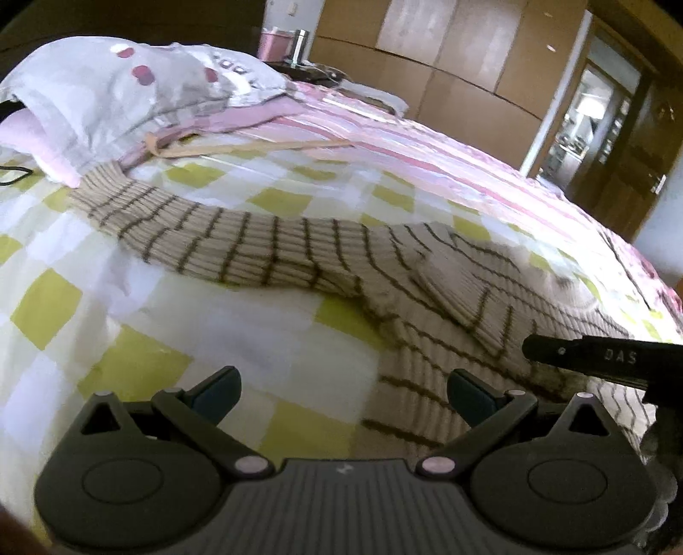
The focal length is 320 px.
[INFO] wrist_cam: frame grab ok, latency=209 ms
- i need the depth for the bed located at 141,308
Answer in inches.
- about 6.9 inches
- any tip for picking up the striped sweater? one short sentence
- Pinch the knit gently and lift slowly so it doesn't stretch or snag.
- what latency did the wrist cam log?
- 209 ms
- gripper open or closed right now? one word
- Open
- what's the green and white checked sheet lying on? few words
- the bed
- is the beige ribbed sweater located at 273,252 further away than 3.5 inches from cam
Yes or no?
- yes
